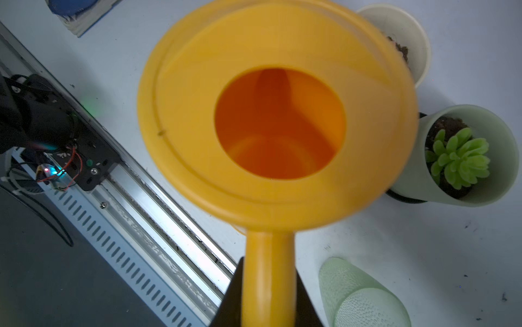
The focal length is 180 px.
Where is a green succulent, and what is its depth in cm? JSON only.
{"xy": [459, 158], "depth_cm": 19.6}
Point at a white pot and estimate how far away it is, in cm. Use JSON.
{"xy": [416, 185], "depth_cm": 21.3}
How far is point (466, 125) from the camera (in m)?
0.212
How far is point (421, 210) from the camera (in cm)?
28.3
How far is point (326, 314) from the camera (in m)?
0.204
